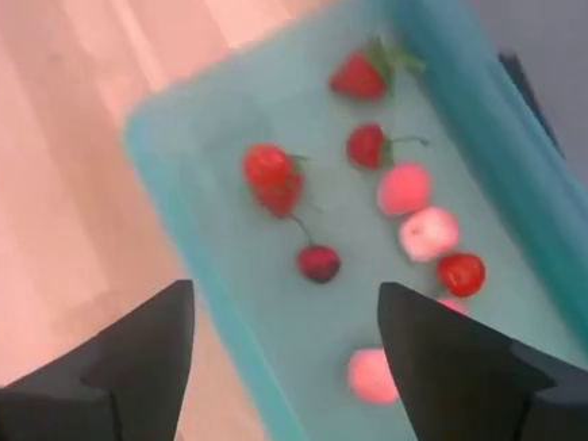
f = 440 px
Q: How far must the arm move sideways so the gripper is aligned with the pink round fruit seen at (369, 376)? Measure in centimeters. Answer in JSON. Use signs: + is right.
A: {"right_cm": 6.0}
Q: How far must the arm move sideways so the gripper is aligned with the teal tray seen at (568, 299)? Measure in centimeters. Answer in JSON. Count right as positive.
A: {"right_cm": 17.6}
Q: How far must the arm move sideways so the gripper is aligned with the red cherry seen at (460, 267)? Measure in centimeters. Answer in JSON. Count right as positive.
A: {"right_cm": 11.3}
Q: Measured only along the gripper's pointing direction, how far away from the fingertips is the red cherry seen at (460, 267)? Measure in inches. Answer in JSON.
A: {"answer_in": 5.1}
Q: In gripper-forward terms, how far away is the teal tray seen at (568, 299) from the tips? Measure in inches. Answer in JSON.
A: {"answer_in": 4.9}
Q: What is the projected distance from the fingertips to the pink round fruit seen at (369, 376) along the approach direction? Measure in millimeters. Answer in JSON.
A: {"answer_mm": 103}
